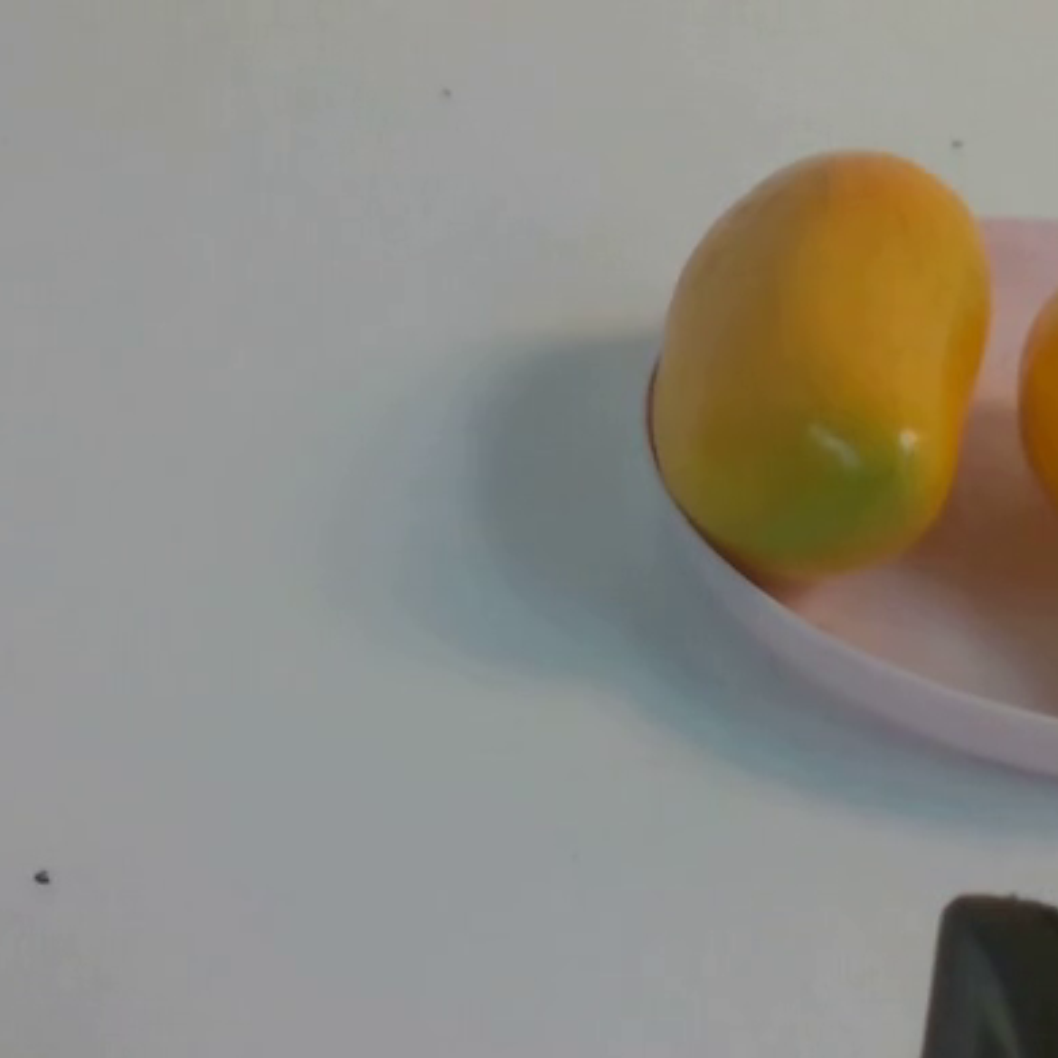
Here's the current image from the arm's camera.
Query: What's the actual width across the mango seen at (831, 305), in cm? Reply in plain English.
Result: The width of the mango seen at (831, 305) is 5.8cm.
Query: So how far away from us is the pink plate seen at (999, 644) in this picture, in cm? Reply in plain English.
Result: From where the picture was taken, the pink plate seen at (999, 644) is about 31.8cm away.
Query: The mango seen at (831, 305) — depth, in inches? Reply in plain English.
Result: Seen from the camera, the mango seen at (831, 305) lies at a depth of 11.5in.
